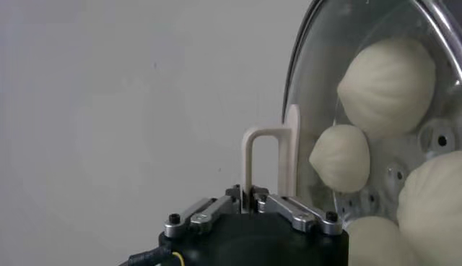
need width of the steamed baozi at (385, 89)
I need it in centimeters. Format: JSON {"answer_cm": 6.6}
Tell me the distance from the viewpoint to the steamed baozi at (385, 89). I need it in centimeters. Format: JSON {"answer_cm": 17.3}
